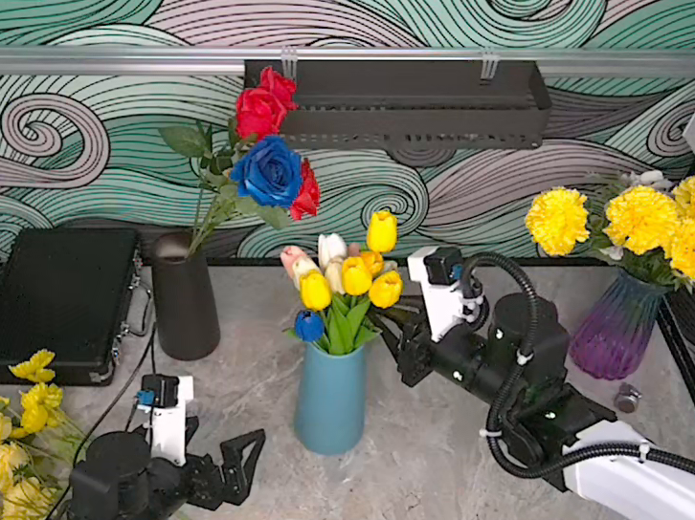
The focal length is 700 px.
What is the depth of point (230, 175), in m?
0.716
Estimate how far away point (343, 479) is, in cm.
96.9
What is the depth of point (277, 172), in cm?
70.5
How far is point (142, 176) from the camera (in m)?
1.151
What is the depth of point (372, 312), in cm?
78.0
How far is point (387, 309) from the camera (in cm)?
75.8
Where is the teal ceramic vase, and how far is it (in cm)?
(331, 384), 87.3 cm
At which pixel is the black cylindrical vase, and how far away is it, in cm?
(182, 276), 98.0 cm
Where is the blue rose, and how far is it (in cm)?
(270, 173), 70.4 cm
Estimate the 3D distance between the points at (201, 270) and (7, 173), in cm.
39.8
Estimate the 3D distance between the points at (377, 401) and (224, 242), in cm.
41.4
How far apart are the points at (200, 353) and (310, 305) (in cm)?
38.6
